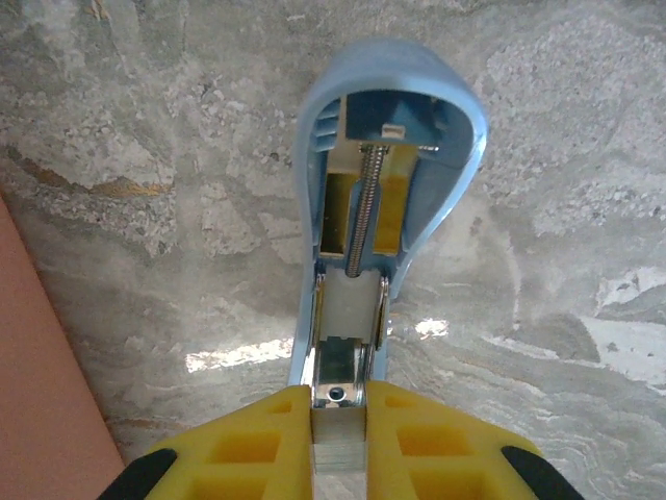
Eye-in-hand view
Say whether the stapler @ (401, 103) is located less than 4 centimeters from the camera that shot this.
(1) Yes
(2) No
(2)
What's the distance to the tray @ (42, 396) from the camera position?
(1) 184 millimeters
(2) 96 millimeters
(2)
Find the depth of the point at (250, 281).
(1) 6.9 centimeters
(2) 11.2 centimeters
(2)
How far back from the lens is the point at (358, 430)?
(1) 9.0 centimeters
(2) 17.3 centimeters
(1)
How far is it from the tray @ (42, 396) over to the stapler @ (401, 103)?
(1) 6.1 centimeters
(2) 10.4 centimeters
(2)
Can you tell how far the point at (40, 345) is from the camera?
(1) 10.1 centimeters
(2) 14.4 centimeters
(1)
